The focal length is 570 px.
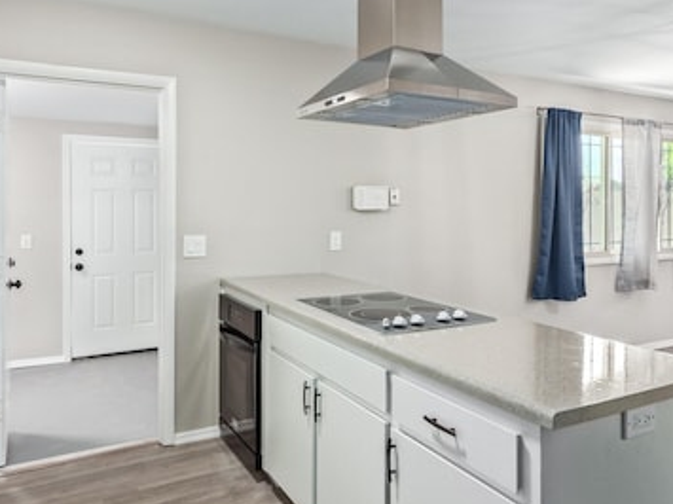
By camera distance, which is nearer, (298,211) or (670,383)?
(670,383)

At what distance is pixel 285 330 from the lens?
258cm

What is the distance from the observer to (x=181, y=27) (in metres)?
3.19

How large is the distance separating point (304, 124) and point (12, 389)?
2.97 metres

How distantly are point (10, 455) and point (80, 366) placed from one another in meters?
1.80

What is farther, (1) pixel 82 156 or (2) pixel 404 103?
(1) pixel 82 156

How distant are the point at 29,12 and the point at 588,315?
469 cm

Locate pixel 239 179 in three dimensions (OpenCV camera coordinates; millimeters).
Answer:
(-579, -450, 3403)

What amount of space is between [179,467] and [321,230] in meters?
1.57

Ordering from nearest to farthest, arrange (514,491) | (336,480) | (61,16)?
(514,491) < (336,480) < (61,16)

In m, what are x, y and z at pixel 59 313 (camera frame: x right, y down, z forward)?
(-2.42, 0.52, 5.09)

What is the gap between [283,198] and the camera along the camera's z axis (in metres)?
3.54

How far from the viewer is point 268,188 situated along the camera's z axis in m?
3.49

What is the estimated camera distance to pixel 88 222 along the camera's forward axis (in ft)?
16.8

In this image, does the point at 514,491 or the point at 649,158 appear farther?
the point at 649,158

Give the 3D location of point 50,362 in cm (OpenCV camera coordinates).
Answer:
(-246, 94, 505)

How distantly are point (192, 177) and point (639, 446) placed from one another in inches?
102

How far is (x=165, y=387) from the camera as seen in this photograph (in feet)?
10.8

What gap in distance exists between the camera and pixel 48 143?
497cm

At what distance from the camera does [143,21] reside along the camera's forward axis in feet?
10.1

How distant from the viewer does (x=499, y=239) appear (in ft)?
14.6

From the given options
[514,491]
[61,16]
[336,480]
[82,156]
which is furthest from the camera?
[82,156]

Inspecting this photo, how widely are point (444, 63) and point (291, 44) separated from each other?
1525mm
